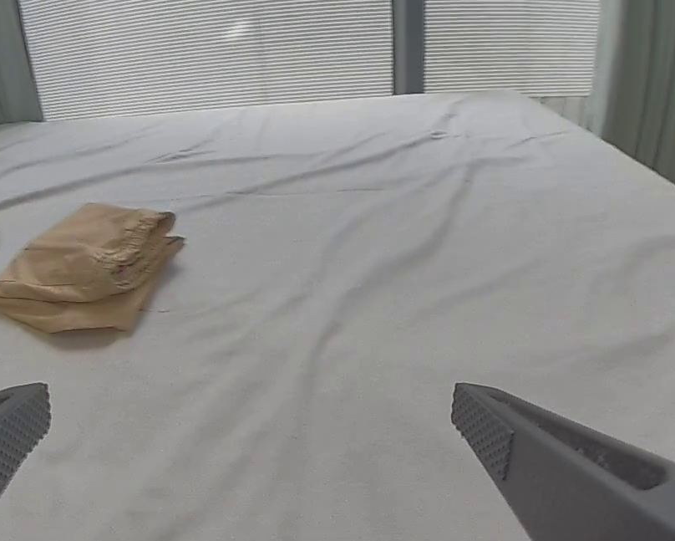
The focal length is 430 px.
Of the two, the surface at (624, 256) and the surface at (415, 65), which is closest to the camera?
surface at (624, 256)
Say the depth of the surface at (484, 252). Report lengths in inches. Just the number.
24.2
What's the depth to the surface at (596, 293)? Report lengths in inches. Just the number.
21.0
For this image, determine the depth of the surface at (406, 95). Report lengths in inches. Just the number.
52.2
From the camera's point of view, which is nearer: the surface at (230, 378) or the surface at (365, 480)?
surface at (365, 480)
